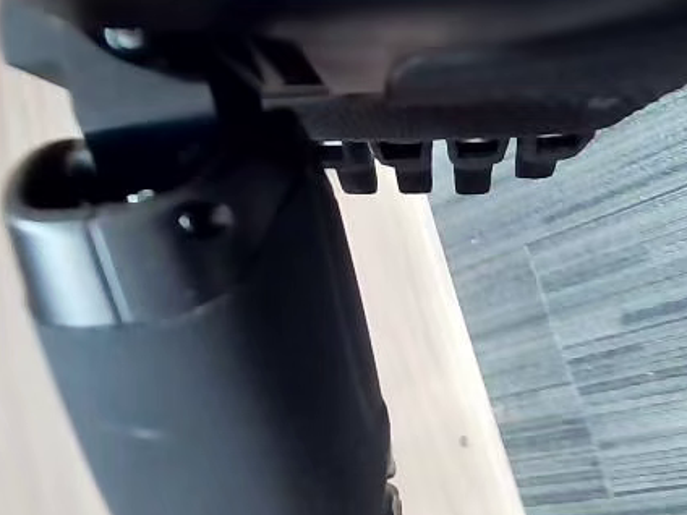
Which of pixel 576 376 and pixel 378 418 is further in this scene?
pixel 576 376

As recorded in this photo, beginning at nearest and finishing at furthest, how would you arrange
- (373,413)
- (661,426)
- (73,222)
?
1. (73,222)
2. (373,413)
3. (661,426)

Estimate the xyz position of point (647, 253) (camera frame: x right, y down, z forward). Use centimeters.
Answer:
(34.1, -0.5, 50.6)

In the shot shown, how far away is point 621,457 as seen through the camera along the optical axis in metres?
0.521

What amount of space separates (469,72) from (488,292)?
0.605 metres

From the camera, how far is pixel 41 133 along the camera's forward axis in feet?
1.080

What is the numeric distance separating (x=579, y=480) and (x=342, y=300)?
0.618 meters

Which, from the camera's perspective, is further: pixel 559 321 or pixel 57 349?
pixel 559 321

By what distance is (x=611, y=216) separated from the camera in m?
0.530

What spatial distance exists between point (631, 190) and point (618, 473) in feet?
1.078

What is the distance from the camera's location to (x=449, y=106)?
0.196ft

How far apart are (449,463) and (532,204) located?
1.111ft

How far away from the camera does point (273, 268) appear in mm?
56

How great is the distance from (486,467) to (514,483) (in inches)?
2.40

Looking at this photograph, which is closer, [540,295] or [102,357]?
[102,357]

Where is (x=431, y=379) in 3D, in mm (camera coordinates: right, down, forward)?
(111, 155, 604)

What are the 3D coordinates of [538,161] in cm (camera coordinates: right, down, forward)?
(4.6, -2.3, 10.9)

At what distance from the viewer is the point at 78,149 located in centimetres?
5.9

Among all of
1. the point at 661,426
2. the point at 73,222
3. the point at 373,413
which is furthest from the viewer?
the point at 661,426

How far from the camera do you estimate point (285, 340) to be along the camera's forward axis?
0.059m

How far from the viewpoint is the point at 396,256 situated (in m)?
0.643

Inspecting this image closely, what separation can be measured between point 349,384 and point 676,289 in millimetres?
556

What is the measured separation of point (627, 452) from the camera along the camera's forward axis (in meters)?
0.516
